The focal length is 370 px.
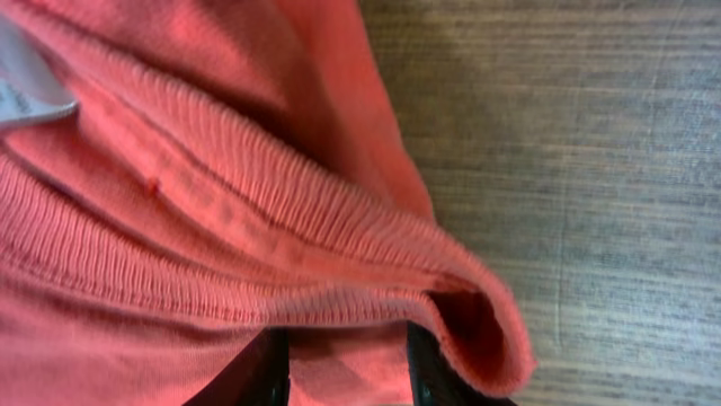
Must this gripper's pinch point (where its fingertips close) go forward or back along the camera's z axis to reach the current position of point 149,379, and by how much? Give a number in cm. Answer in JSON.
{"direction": "forward", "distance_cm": 3.0}

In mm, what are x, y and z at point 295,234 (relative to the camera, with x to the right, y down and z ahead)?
(-17, 9, 101)

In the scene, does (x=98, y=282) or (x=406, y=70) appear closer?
(x=406, y=70)

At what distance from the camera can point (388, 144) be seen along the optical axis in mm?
100

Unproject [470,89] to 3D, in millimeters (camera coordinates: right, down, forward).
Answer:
(29, -29, 95)

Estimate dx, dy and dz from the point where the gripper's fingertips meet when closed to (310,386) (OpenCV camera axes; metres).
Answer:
(-0.015, 0.023, 0.020)

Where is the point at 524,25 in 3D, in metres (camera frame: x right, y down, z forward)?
(0.041, -0.043, 0.089)

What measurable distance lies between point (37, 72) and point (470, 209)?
131 mm

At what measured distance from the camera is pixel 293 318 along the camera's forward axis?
106mm

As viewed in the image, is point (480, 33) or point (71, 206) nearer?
point (480, 33)

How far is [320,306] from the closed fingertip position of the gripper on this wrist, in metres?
0.01

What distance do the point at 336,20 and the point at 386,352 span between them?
9.2 centimetres

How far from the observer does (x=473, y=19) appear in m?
0.09

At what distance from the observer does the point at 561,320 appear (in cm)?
10.8

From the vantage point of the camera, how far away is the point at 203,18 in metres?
0.09

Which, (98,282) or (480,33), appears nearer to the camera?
(480,33)

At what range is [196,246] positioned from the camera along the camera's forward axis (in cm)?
10.9

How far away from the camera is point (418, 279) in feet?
0.33

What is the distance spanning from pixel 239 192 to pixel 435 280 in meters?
0.06

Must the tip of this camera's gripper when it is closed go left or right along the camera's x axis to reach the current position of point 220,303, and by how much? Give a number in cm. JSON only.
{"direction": "left", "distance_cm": 4.1}

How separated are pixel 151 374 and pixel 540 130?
14.4 centimetres

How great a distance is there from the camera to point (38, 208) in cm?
11.4

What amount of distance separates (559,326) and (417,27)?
0.310ft

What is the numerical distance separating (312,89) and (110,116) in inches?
2.38

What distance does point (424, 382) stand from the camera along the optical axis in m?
0.07
